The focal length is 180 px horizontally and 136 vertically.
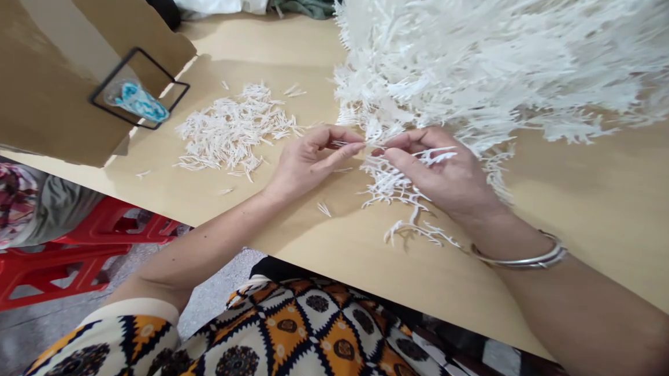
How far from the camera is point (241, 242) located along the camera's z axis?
8.39 inches

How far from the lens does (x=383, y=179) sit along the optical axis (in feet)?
0.862

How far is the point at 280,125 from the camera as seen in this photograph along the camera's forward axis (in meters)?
0.295

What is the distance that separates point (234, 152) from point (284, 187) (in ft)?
0.489

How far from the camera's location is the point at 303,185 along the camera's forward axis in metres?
0.213

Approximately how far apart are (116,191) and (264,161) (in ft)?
0.961

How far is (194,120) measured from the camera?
0.924 ft

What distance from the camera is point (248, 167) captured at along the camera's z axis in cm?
27.1

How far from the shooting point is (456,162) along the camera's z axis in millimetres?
220

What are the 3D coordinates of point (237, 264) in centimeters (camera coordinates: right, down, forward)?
(-53.7, 56.6, 90.5)

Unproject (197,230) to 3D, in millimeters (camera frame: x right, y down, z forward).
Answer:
(-173, 73, 193)

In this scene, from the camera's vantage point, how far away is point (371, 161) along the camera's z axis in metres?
0.264

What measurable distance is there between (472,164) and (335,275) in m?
0.226

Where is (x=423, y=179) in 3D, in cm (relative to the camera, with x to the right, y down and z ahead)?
(8.2, -1.0, 21.0)

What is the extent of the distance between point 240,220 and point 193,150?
20.4 centimetres

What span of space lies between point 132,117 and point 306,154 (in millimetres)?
380

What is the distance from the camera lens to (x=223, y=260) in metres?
0.207

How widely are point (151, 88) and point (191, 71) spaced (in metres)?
0.096
